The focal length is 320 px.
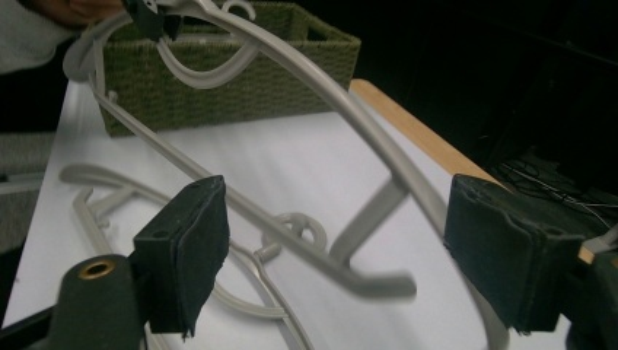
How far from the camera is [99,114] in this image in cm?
45.6

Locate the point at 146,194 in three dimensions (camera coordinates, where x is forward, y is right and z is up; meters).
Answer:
(0.339, -0.174, -0.021)

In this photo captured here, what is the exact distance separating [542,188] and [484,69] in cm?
78.2

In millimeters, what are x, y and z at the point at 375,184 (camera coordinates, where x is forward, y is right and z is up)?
(421, 89, -13)

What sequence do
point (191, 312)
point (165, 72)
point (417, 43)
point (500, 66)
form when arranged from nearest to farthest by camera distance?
point (191, 312) → point (165, 72) → point (500, 66) → point (417, 43)

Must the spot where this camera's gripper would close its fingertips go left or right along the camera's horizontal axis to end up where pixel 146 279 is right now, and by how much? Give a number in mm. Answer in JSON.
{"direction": "left", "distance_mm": 41}

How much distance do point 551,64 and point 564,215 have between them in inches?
29.76

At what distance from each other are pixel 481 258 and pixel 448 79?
5.343ft

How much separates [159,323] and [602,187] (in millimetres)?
2294

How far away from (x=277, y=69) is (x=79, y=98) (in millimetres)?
308

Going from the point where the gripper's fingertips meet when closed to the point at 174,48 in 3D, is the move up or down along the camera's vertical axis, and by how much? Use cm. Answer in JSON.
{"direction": "up", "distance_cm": 16.0}

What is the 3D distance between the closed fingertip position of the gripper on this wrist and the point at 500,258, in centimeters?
5.4

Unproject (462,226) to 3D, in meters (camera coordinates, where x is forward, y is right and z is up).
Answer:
(0.089, 0.043, -0.015)

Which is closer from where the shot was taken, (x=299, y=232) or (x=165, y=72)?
(x=299, y=232)

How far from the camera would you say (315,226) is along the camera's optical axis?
13.57 inches

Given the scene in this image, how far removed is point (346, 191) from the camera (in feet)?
1.313

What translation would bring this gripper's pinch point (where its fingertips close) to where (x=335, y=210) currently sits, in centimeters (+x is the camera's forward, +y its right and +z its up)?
(25.9, 2.3, -3.5)

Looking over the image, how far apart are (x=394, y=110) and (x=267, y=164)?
0.344 m

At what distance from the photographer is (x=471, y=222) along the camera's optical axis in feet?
0.278

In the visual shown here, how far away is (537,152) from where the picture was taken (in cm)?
188.0

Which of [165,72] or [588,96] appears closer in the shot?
[165,72]

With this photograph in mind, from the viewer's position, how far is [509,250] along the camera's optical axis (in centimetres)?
7.1

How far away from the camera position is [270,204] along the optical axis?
0.364m

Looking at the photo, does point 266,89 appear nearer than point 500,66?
Yes

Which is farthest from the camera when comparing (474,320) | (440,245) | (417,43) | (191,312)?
(417,43)

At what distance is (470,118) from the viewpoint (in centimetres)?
155.2

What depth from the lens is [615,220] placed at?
1.552 meters
